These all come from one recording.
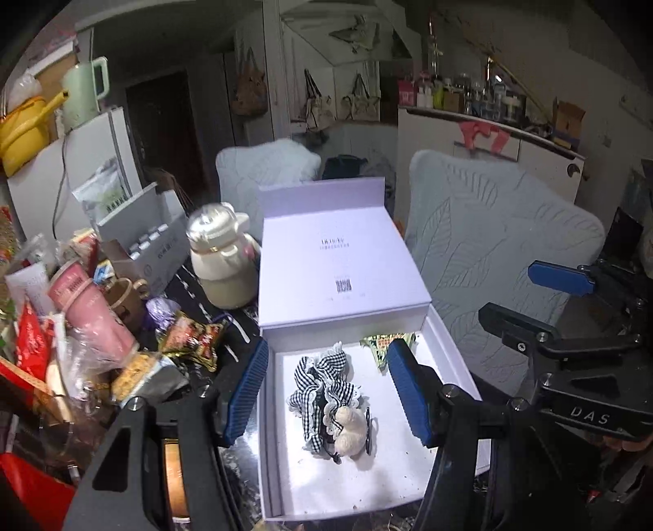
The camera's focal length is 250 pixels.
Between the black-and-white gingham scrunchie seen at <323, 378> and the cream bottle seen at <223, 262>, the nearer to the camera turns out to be the black-and-white gingham scrunchie.
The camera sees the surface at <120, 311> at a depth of 12.4 inches.
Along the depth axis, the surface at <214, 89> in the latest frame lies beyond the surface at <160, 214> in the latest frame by 66.9 inches.
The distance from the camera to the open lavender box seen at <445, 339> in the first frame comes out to 10.6 inches.
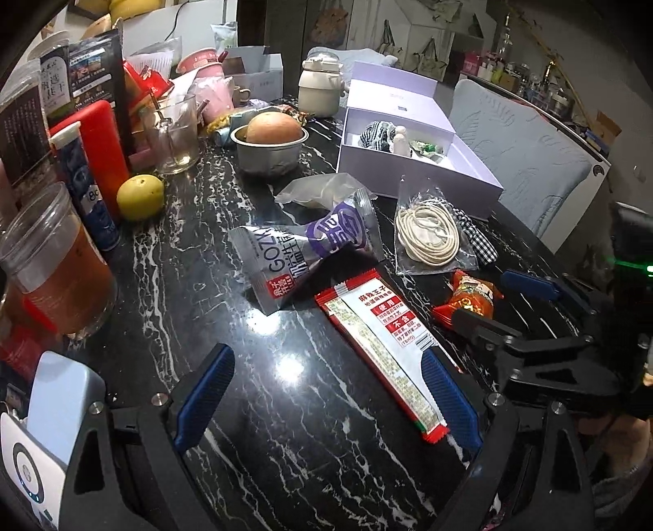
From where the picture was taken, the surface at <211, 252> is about 8.3 inches away.
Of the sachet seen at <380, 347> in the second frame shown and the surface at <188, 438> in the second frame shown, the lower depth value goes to the surface at <188, 438> in the second frame shown.
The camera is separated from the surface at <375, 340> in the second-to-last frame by 12.5 inches.
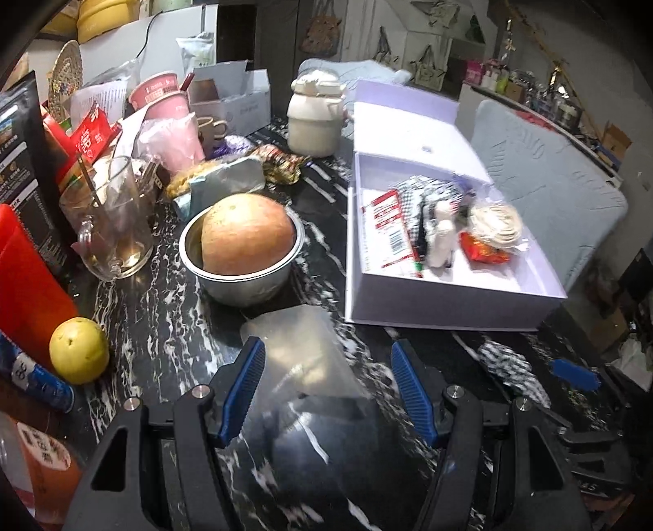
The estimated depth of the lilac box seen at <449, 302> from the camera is 6.9 inches.
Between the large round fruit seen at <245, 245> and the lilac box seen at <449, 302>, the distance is 6.0 inches.
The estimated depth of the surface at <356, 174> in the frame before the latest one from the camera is 10.9 inches.
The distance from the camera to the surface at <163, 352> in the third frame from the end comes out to 11.5 inches.
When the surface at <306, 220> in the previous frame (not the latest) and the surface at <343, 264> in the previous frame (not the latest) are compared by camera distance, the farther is the surface at <306, 220> in the previous frame (not the latest).
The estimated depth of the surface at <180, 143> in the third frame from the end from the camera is 107.0 inches.
